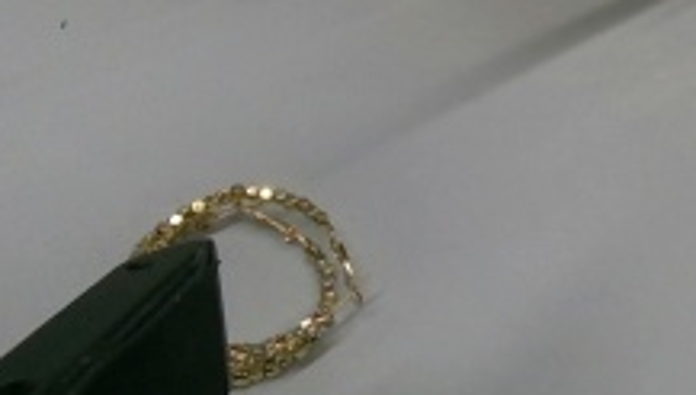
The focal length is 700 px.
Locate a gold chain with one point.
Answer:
(267,274)

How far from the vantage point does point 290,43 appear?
0.209 metres

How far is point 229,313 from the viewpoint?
153mm

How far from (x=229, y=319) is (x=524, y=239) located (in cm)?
7.0

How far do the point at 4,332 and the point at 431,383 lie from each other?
87 mm

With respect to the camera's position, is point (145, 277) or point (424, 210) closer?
point (145, 277)

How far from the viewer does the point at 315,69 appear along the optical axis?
0.203m

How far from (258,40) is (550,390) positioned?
0.130m

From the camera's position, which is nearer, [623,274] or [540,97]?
[623,274]

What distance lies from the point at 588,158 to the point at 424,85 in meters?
0.051

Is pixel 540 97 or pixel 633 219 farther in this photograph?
pixel 540 97

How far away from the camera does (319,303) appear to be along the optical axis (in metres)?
0.154

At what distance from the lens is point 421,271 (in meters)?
0.159

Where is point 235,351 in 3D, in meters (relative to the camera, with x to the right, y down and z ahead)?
(-0.022, 0.031, 0.146)

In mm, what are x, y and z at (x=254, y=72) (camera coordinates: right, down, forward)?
(-25, -34, 201)

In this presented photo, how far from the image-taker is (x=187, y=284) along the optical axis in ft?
0.281

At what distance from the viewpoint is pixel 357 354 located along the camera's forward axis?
14.6cm

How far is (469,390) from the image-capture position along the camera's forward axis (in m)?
0.140
